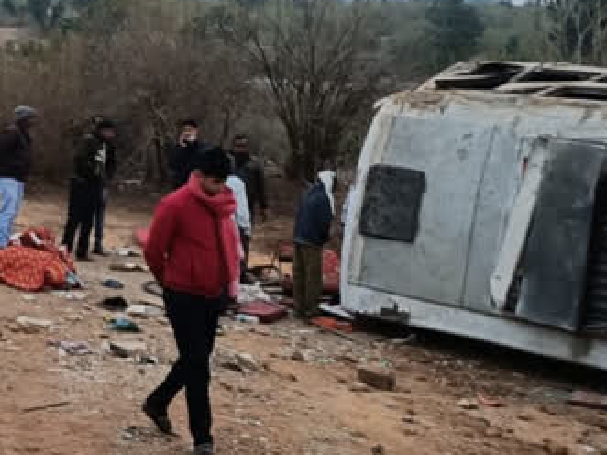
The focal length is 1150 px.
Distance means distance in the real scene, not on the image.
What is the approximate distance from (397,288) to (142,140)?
969 centimetres

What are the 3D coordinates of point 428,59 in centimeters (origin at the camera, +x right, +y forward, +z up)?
(239, 2211, 322)

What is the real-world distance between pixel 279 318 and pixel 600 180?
3.47m

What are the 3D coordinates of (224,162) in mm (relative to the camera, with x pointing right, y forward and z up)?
(-403, 5895, 333)

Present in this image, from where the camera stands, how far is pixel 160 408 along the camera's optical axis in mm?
6373

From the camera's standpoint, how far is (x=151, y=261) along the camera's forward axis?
5.94 m

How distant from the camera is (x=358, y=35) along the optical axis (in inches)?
717

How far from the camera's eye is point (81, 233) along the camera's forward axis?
493 inches

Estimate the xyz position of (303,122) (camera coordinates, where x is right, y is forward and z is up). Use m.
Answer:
(0.00, 18.52, 1.69)

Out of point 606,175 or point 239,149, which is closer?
point 606,175

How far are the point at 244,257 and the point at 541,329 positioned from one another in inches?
146

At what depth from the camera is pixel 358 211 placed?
35.1ft

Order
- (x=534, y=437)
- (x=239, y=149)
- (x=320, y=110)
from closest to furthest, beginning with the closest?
(x=534, y=437), (x=239, y=149), (x=320, y=110)

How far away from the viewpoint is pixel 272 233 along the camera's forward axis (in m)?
16.5

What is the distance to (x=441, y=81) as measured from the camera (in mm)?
11058

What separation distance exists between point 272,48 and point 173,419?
12567 millimetres

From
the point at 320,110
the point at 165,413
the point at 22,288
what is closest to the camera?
the point at 165,413

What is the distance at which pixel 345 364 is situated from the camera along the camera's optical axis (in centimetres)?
948

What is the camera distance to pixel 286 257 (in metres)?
14.3

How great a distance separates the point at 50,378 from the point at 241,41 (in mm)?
12263

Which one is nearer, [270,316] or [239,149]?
[270,316]

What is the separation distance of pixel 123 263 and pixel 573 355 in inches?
211

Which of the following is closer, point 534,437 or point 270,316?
point 534,437
